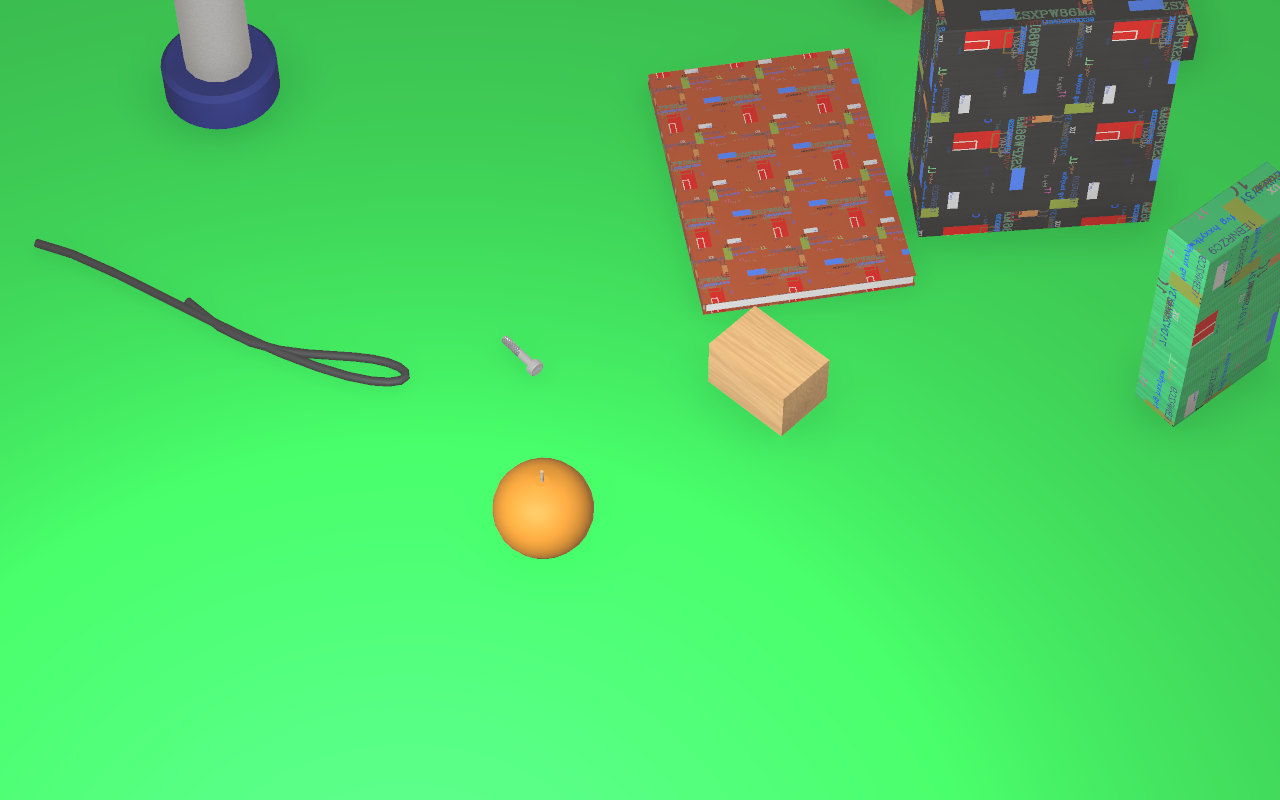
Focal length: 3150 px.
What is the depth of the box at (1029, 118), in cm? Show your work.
Real size ≈ 17.4 cm
Edge pixels: (913, 118), (1168, 118)
Size in pixels = 1168 - 913 = 255 px
Depth = focal length × real size / size in pixels = 3150 × 17.4 / 255 = 214.9 cm
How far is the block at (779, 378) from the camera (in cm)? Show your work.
Real size ≈ 8.0 cm
Edge pixels: (720, 334), (815, 405)
Size in pixels = √((815 - 720)² + (405 - 334)²) = 119 px
Depth = focal length × real size / size in pixels = 3150 × 8.0 / 119 = 211.8 cm
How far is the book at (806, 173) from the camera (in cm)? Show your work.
Real size ≈ 15.2 cm
Edge pixels: (677, 204), (880, 156)
Size in pixels = √((880 - 677)² + (204 - 156)²) = 209 px
Depth = focal length × real size / size in pixels = 3150 × 15.2 / 209 = 229.1 cm
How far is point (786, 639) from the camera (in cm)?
202.5
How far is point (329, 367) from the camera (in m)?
2.152
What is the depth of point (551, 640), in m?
2.025
